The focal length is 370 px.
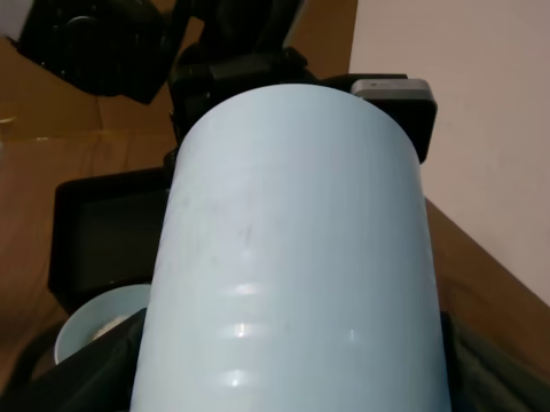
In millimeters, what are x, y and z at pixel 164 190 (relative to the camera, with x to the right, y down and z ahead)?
(-197, -28, 669)

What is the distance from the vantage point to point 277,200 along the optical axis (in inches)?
3.13

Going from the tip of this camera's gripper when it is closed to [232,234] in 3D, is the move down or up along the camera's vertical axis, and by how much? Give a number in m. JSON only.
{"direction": "up", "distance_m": 0.029}

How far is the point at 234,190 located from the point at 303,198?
0.62 inches

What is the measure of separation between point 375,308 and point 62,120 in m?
0.931

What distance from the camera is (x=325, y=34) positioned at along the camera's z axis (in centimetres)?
88.4

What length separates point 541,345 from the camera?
16.06 inches

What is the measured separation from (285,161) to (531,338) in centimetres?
47.2

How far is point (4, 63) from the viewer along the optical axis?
0.755 metres

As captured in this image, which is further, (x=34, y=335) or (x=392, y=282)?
(x=34, y=335)

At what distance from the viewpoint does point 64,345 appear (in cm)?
35.1

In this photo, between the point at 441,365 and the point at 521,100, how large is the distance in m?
0.514

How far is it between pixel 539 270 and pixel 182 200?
0.527 meters

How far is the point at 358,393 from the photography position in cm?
6.4

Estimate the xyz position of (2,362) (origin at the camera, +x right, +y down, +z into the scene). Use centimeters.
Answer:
(-26.7, 15.4, 37.1)

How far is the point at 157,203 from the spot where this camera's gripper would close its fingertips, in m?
0.575

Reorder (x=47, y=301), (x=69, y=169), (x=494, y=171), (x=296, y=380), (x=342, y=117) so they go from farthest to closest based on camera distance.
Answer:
(x=69, y=169) → (x=494, y=171) → (x=47, y=301) → (x=342, y=117) → (x=296, y=380)

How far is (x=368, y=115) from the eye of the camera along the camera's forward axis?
0.097 meters

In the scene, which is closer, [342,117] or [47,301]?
[342,117]

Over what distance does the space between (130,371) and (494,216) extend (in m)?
0.564

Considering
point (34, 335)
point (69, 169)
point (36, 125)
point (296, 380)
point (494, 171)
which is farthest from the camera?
point (36, 125)

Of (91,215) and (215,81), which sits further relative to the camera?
(91,215)

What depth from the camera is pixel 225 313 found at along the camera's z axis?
0.234ft

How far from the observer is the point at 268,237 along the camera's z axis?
7.6cm

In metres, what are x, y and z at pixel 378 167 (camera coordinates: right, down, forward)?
(0.025, -0.009, 0.090)

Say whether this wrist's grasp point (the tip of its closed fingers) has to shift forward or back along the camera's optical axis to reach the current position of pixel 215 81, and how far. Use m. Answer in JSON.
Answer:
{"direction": "forward", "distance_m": 0.071}

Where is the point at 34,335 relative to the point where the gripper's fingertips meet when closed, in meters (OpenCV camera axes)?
(-0.256, 0.103, 0.303)
